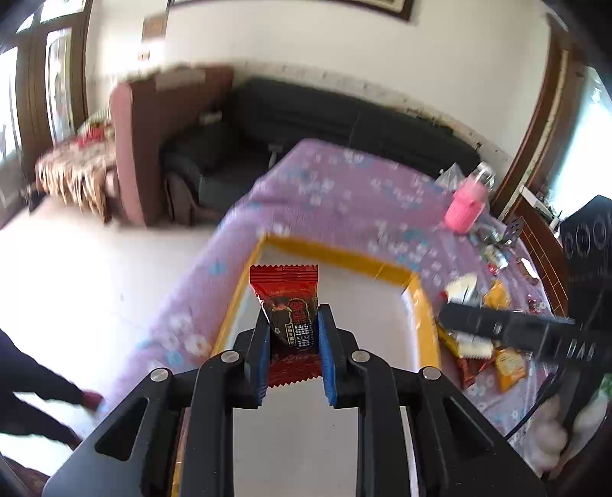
Between the surface at (379,65) and the surface at (292,278), the one closer to the camera is the surface at (292,278).
The distance from the camera to the surface at (405,382) comes out to 6.7 centimetres.
The camera is separated from the surface at (365,209) by 45.7 centimetres.
Subtracting the depth of the surface at (310,272) from that of the surface at (116,283) gives 86.0 centimetres.
The scene depth at the surface at (297,109) is 132.1 centimetres.
